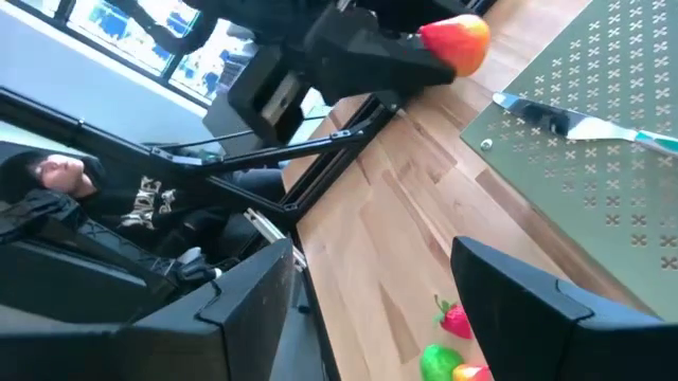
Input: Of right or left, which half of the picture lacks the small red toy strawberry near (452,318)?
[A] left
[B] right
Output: A
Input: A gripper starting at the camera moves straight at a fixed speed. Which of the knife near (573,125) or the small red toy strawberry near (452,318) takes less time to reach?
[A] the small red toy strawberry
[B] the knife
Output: B
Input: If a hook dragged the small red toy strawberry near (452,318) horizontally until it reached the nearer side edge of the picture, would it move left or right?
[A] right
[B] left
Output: A
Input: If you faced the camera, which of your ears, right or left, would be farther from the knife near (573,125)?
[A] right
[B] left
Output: A
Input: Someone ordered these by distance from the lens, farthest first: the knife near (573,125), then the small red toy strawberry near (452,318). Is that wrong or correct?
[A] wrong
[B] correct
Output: A
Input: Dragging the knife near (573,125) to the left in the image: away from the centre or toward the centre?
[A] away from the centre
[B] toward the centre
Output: B
